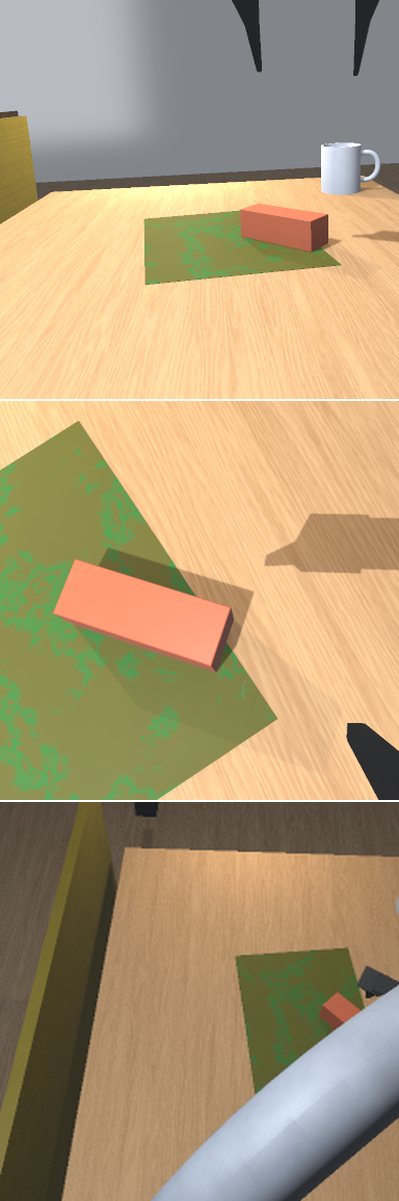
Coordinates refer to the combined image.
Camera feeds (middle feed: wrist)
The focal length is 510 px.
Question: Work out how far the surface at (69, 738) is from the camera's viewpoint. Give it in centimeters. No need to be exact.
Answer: Roughly 37 centimeters

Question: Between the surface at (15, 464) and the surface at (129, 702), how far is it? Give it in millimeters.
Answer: Roughly 223 millimeters

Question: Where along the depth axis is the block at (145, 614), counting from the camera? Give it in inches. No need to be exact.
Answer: Roughly 13 inches

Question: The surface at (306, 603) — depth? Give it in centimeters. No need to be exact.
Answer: Roughly 37 centimeters

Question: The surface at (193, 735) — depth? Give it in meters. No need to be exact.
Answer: Roughly 0.36 meters

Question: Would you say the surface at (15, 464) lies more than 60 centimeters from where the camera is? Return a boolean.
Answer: False

